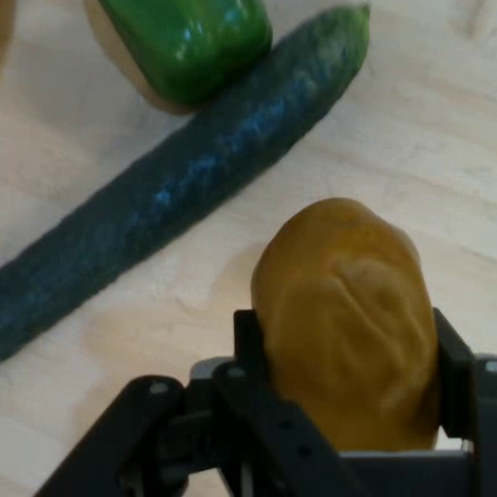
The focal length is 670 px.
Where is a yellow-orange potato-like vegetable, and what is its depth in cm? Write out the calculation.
Position in the image: (348, 313)
Opposite edges: (267, 353), (431, 309)
Size in pixels = sqrt((431 - 267)^2 + (353 - 309)^2) = 170 px
Real size: about 3.9 cm
Distance = focal length * real size / size in pixels = 670 * 3.9 / 170 = 15.4 cm
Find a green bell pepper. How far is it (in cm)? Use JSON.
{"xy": [184, 12], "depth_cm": 28.1}
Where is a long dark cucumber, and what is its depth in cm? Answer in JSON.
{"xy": [134, 214], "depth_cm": 28.2}
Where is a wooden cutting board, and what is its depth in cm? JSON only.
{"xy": [480, 128], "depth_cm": 30.4}
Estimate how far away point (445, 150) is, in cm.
30.3
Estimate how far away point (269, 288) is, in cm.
16.5
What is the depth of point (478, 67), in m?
0.310
